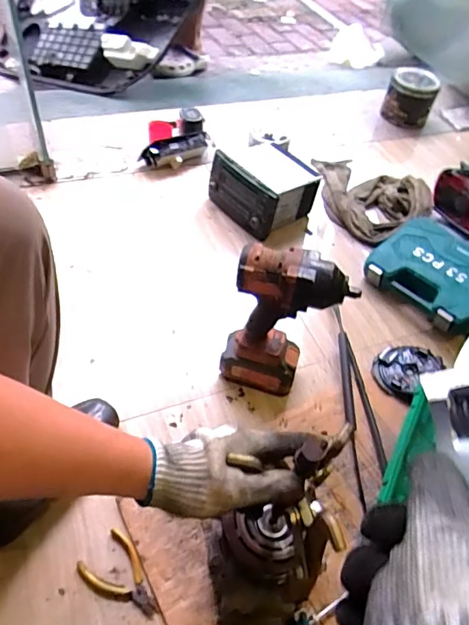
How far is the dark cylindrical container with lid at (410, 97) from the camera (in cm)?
161.2
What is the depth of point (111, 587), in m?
0.631
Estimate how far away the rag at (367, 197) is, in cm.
125.7
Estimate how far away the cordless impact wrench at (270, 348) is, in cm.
76.5
